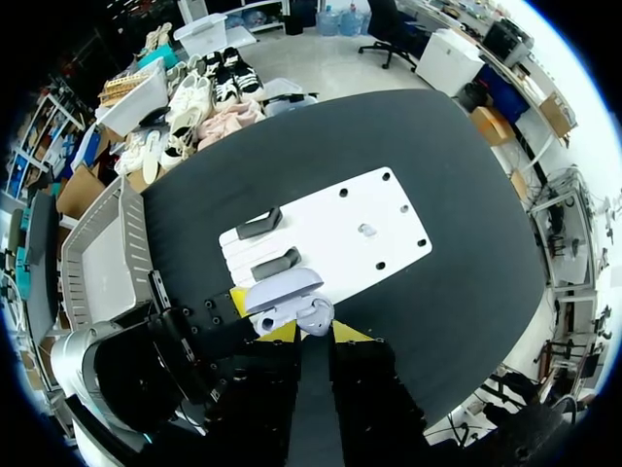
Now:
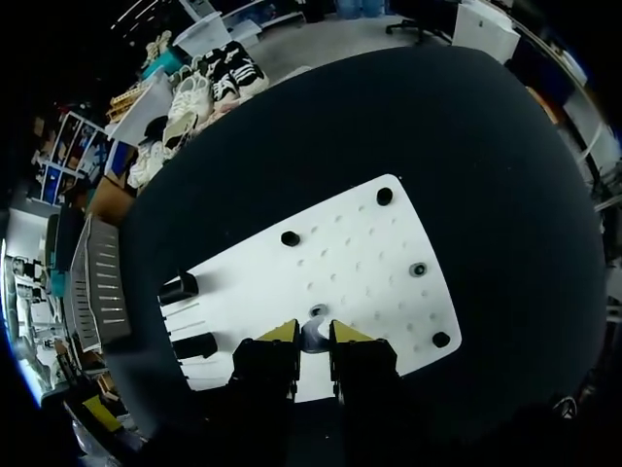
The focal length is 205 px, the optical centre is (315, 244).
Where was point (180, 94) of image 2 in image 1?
[183, 89]
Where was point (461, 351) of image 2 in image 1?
[434, 256]
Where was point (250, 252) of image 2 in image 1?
[318, 201]
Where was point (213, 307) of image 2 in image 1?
[288, 238]
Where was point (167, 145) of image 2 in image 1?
[175, 134]
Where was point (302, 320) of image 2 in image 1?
[353, 237]
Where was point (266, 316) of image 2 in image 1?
[331, 237]
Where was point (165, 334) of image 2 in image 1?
[221, 278]
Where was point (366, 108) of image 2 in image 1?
[373, 131]
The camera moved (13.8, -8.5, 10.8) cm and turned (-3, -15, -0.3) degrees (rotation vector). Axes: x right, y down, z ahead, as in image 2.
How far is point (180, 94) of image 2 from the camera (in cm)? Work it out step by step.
Same point in image 1: (183, 89)
Lens distortion: too large to triangulate
Estimated depth ≈ 50.5 cm
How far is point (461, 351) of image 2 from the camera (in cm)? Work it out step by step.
Same point in image 1: (434, 256)
Lens distortion: too large to triangulate
Estimated depth ≈ 12.5 cm
